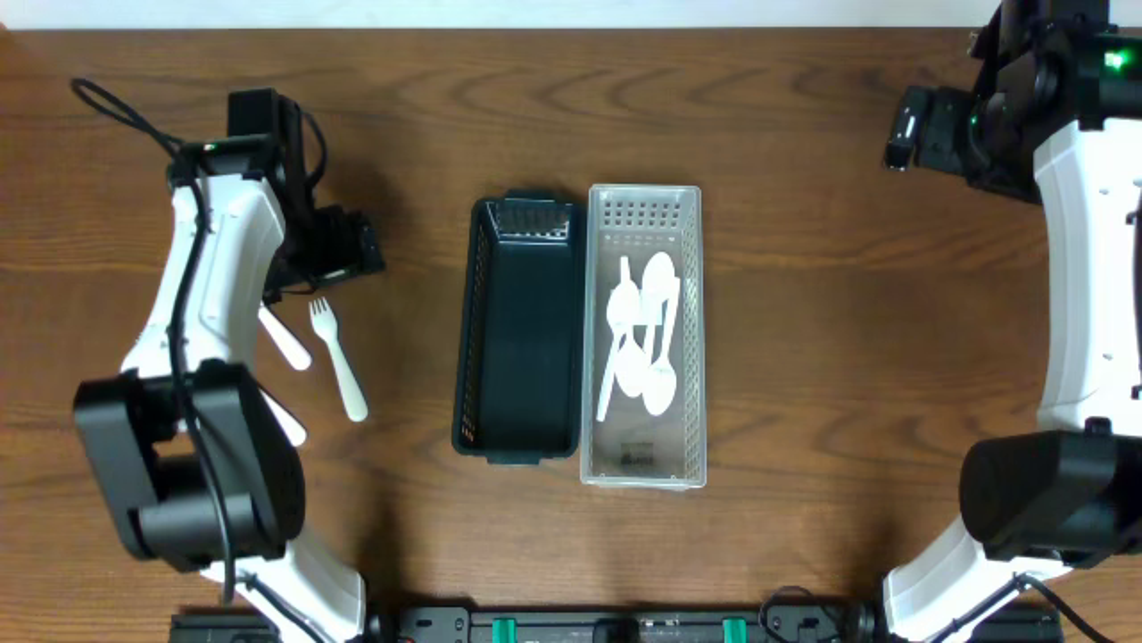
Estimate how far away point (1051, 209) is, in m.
0.487
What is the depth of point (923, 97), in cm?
67.1
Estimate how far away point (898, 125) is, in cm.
67.3
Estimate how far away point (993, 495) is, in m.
0.488
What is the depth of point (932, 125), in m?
0.650
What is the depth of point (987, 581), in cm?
55.1
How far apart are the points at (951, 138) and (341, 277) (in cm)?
54.9
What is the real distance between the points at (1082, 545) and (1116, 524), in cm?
2.3
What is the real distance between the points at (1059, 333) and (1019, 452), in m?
0.074
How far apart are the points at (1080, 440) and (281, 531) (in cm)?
44.2
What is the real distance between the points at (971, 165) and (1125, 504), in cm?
28.2
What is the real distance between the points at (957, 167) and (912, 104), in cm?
6.6
